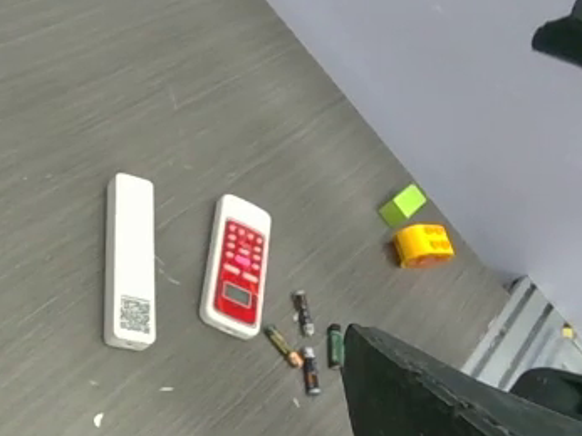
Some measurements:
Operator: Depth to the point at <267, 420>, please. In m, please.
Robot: 0.596 m
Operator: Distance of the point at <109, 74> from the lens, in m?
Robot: 0.677 m
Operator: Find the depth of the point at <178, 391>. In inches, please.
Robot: 21.9 in
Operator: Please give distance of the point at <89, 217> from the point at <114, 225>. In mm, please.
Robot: 28 mm
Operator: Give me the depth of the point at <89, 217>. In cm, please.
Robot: 58.5 cm
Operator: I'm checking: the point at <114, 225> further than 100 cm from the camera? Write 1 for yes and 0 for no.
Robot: 0
